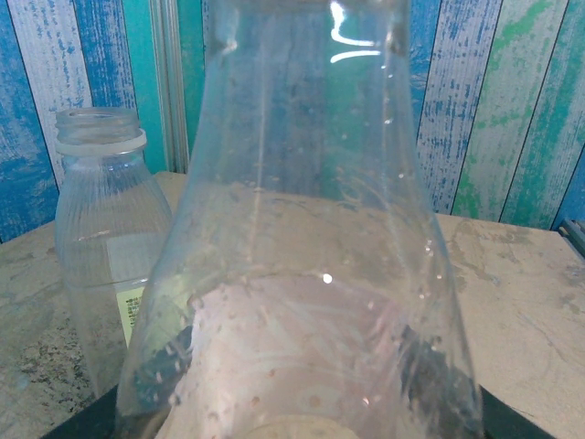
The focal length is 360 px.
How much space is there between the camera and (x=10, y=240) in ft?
1.47

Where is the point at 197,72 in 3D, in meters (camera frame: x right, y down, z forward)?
(-0.186, -0.285, 0.688)

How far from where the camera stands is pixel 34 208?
1.606ft

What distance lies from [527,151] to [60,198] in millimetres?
633

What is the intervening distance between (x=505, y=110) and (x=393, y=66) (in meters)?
0.19

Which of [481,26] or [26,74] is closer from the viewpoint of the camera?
[26,74]

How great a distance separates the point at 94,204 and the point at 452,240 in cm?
46.1

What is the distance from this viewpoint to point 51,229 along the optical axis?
0.48 m

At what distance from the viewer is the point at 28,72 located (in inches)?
18.02

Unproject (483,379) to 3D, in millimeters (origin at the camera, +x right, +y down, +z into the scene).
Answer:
(153, 128, 284)

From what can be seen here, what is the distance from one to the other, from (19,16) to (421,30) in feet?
1.79

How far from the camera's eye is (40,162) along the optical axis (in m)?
0.49

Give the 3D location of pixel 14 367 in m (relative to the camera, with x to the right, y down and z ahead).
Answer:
(-0.217, 0.114, 0.274)

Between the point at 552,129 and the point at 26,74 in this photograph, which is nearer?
the point at 26,74

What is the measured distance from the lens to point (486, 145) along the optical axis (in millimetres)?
579

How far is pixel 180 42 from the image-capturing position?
0.67 m

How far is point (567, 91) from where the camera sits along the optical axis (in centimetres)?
51.7

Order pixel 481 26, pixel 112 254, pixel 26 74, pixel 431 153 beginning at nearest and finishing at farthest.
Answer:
pixel 112 254 → pixel 26 74 → pixel 481 26 → pixel 431 153

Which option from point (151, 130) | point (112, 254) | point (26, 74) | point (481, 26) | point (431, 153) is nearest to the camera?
point (112, 254)

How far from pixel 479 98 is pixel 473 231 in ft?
0.69

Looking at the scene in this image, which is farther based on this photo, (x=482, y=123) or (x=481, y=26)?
(x=482, y=123)

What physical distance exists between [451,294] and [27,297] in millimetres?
434

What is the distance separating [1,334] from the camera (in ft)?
1.00
